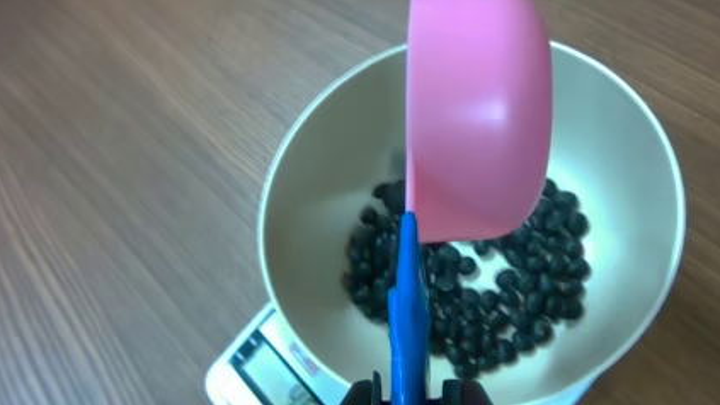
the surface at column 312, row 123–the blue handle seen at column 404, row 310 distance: 18.0 cm.
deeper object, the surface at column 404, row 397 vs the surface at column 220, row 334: The surface at column 220, row 334.
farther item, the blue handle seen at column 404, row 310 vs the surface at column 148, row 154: The surface at column 148, row 154.
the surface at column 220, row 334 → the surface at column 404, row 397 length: 27.6 cm.
